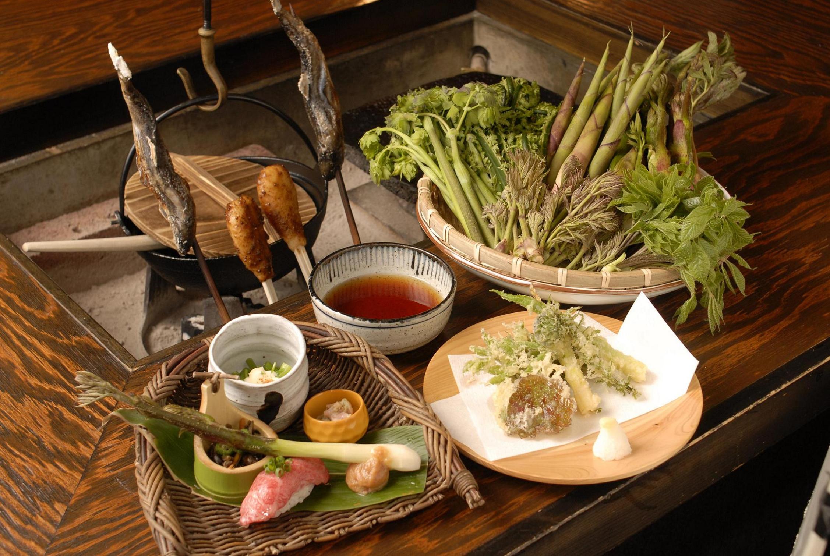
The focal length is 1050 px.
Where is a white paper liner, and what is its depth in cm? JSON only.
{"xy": [615, 405], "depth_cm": 87.0}
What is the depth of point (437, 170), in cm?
108.0
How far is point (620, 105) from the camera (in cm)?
112.9
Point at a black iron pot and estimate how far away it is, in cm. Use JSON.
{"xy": [232, 265], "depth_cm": 114.3}
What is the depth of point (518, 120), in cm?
115.1
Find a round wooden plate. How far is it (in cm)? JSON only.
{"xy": [578, 453], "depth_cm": 83.0}
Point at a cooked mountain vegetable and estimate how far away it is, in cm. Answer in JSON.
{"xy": [236, 436], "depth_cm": 76.9}
